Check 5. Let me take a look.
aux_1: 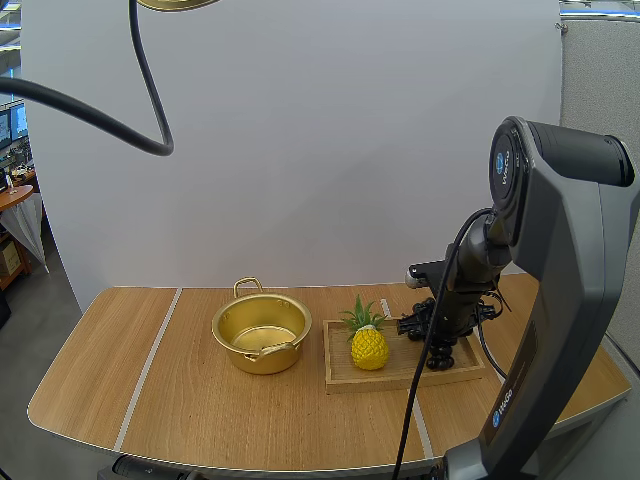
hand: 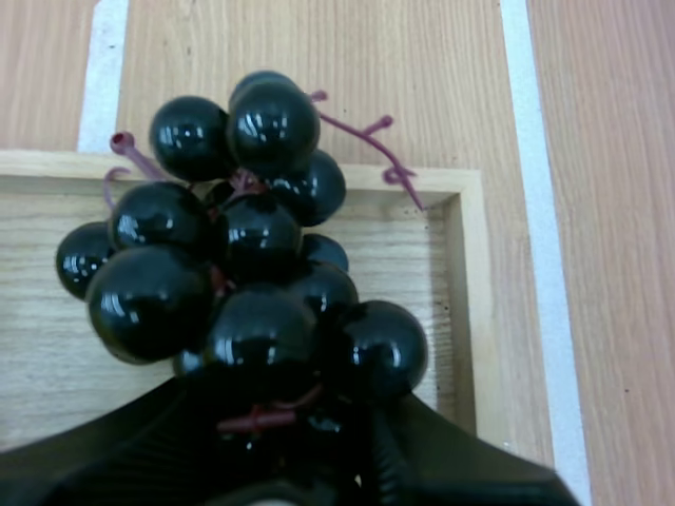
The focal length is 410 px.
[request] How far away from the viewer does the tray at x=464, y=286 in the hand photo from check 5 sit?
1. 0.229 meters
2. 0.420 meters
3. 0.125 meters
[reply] 3. 0.125 meters
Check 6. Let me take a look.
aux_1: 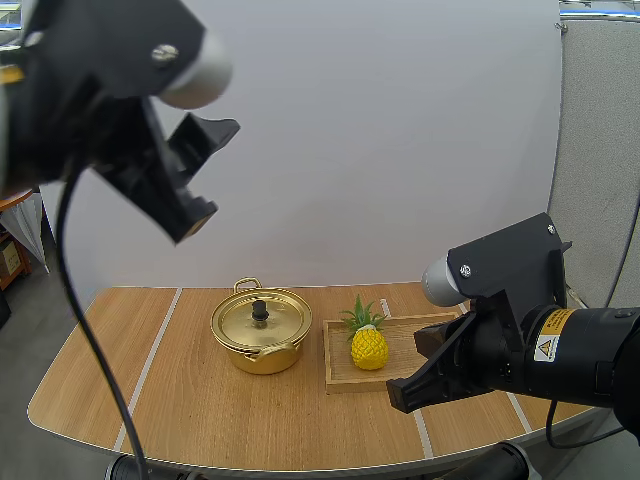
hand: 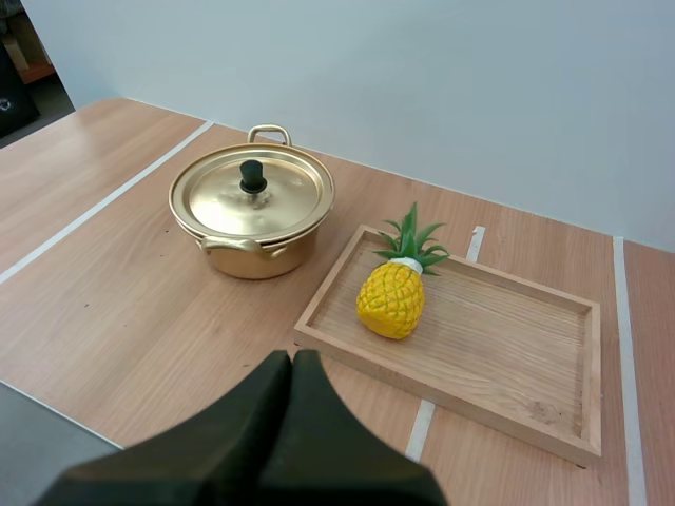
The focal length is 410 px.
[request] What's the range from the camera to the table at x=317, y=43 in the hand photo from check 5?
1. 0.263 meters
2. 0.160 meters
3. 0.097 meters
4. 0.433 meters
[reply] 2. 0.160 meters
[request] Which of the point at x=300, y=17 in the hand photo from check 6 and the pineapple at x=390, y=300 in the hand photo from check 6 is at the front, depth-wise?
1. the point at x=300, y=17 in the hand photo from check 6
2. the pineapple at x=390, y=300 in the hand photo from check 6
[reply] 2. the pineapple at x=390, y=300 in the hand photo from check 6
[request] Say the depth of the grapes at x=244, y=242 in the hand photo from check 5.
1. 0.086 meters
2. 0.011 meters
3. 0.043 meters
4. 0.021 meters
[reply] 1. 0.086 meters
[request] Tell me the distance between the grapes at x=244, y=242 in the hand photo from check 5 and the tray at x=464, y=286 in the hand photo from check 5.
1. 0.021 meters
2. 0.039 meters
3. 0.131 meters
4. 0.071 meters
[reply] 4. 0.071 meters
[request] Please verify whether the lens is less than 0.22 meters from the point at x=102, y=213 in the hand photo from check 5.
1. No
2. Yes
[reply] 2. Yes
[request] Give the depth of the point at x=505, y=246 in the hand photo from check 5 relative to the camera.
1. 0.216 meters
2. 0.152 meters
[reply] 2. 0.152 meters
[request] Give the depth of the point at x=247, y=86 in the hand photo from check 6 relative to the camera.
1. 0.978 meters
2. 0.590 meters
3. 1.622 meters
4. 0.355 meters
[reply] 2. 0.590 meters
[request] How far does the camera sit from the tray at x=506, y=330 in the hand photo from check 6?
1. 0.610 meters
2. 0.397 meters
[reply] 2. 0.397 meters
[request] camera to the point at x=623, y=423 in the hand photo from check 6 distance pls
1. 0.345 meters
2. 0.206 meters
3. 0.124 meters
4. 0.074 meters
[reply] 1. 0.345 meters
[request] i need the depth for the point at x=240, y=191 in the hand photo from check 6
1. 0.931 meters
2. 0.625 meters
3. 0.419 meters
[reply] 3. 0.419 meters
